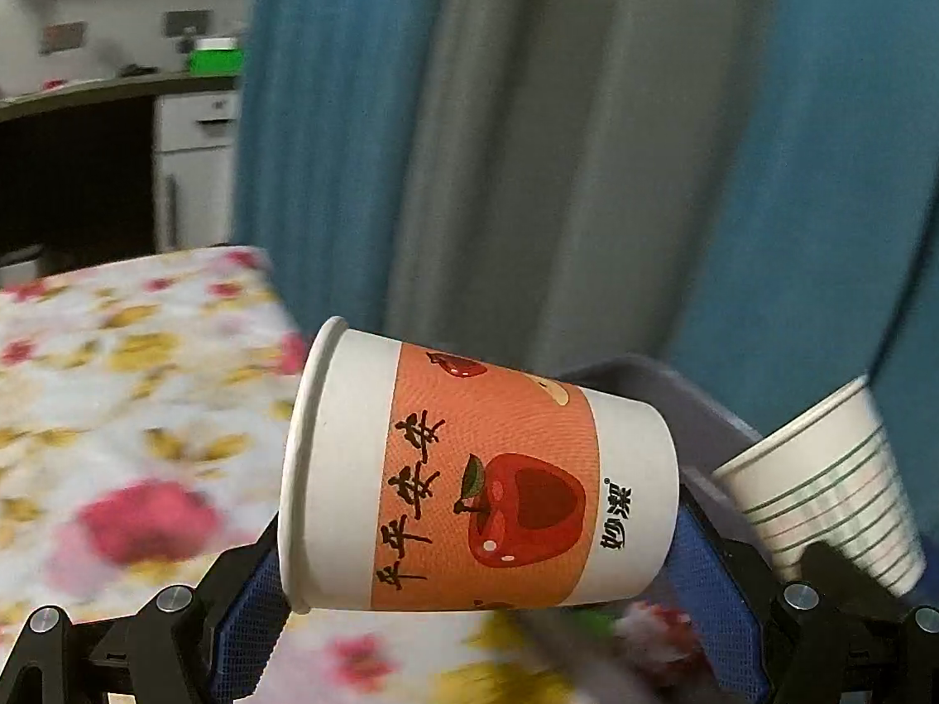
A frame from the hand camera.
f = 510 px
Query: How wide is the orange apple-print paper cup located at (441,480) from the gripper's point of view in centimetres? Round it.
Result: around 5 centimeters
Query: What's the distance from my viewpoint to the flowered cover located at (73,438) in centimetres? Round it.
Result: around 24 centimeters
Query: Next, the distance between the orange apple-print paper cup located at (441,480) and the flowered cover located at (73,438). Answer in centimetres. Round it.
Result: around 31 centimeters
